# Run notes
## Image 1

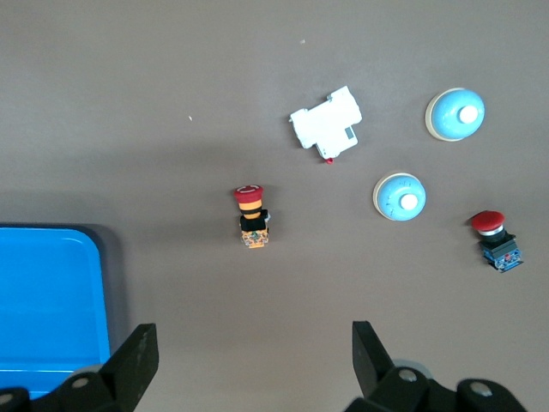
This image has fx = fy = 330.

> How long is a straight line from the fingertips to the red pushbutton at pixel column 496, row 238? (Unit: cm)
Roughly 39.6 cm.
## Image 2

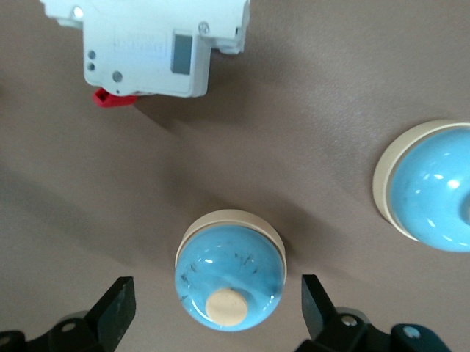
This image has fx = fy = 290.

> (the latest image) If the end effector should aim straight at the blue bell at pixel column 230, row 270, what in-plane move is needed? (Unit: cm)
It needs 0.8 cm right and 1.9 cm up.
